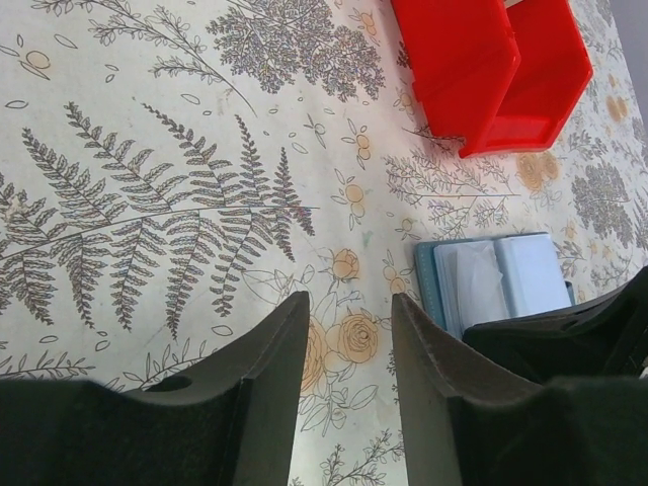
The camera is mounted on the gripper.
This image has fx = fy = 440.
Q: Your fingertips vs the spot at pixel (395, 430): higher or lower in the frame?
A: higher
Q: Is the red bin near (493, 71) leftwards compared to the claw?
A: no
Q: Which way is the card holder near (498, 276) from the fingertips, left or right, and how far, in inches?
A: 4.0 in right
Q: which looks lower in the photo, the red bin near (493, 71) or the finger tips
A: the finger tips
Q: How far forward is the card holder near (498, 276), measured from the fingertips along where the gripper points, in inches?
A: 3.9 in
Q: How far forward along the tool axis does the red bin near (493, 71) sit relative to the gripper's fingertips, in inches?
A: 6.6 in
